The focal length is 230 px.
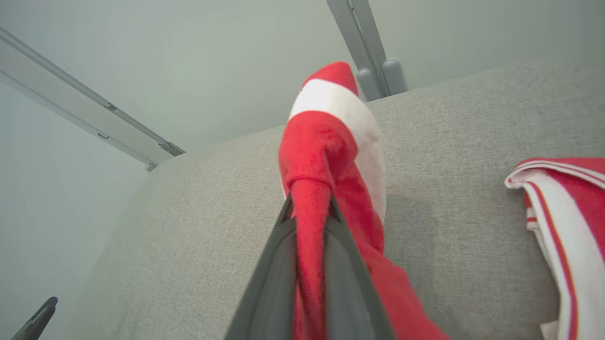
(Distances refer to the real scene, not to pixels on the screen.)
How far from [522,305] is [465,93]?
18.4 cm

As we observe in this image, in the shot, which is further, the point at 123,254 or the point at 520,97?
the point at 123,254

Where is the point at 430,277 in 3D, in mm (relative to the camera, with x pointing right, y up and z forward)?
(89, -76, 158)

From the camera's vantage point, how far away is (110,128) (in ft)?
3.010

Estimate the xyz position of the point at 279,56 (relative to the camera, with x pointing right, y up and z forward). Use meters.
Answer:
(-0.059, 0.282, 0.584)

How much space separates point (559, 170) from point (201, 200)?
37.1 cm

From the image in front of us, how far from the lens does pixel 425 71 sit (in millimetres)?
526

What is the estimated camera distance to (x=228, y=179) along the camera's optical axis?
1.100 ft

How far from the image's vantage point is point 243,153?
35.4cm

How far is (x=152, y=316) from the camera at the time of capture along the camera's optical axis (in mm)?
280

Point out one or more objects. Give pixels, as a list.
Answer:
- red cloth [326, 156]

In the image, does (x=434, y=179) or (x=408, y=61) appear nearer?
(x=434, y=179)

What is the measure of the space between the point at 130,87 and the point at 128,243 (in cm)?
61.8

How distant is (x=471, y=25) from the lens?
426 millimetres

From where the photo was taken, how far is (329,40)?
1.726ft

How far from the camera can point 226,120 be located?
840 millimetres

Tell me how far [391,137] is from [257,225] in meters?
0.171
